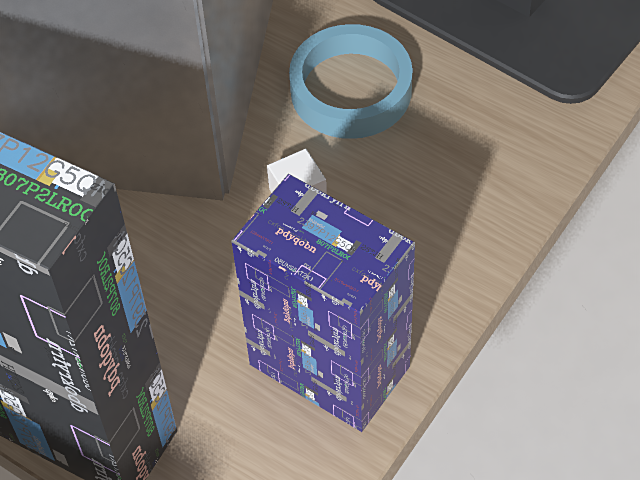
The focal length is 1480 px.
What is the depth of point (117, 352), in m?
0.860
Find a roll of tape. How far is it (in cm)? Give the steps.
Position in the image: (350, 44)
Edge pixels: (290, 81), (411, 81)
Size in the image = 411 − 290 = 121 px
Physical size ≈ 9.4 cm
Distance from the camera = focal length × physical size / size in the image = 1480 × 9.4 / 121 = 115.0 cm
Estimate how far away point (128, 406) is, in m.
0.910
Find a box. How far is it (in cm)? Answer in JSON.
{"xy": [325, 300], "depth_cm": 88.8}
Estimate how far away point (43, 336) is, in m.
0.817
